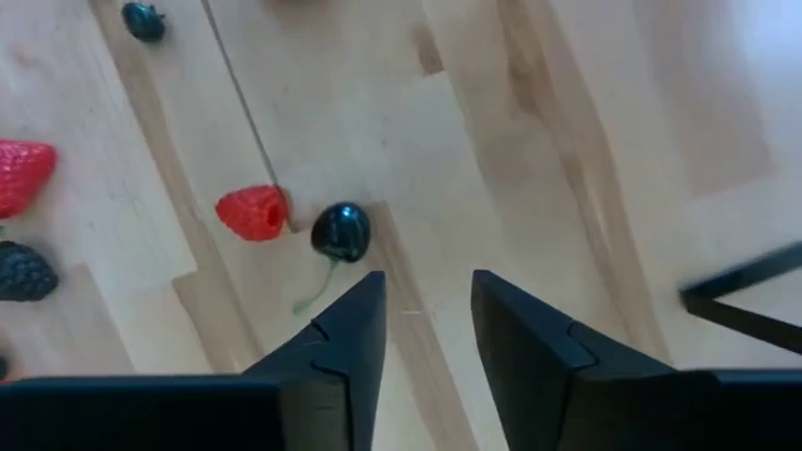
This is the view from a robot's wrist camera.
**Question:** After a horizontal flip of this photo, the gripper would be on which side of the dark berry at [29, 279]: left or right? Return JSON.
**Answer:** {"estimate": "left"}

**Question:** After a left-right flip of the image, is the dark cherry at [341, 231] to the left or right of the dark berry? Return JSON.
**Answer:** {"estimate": "left"}

